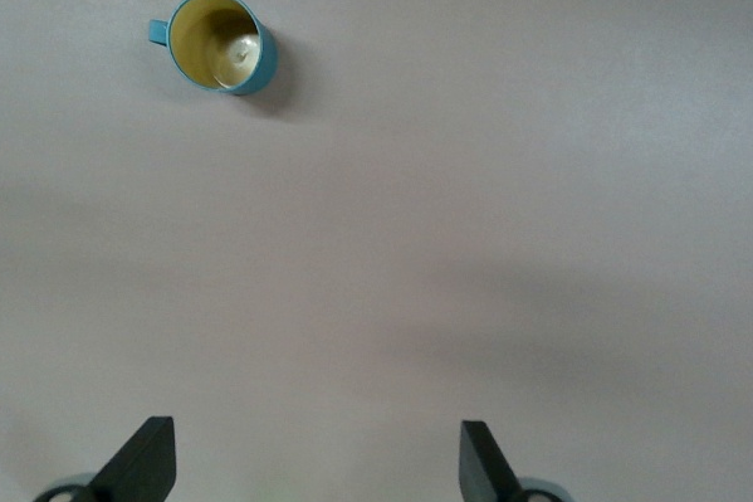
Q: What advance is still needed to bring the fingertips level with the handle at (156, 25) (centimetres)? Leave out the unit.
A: 29.2
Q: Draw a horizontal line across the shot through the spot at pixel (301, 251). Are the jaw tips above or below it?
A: below
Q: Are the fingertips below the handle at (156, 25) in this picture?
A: yes
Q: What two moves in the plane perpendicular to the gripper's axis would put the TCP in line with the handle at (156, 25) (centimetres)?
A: left 16.1, up 22.9
